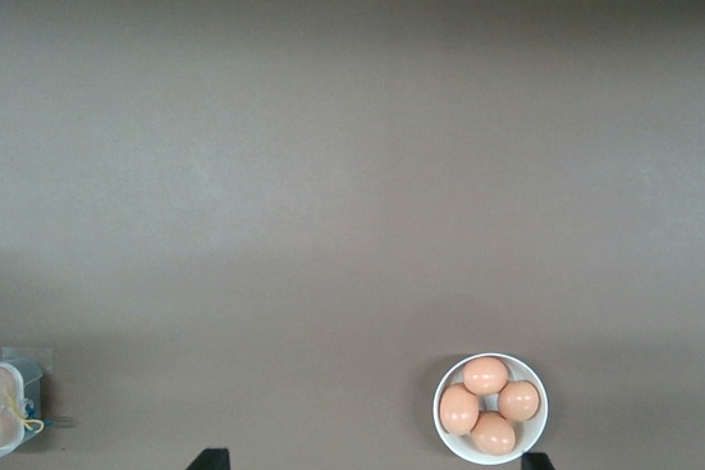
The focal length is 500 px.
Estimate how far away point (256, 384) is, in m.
0.562
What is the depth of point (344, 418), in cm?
56.4
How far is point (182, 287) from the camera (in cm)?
55.5
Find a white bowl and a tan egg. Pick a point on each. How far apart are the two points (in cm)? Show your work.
White bowl: pixel (527, 433), depth ≈ 52.4 cm
Tan egg: pixel (493, 433), depth ≈ 50.9 cm
Difference across the image ≈ 3.9 cm
Depth difference = 52.4 − 50.9 = 1.5 cm
Straight-line distance = √(difference across the image² + depth difference²) = √(3.9² + 1.5²) = 4.2 cm
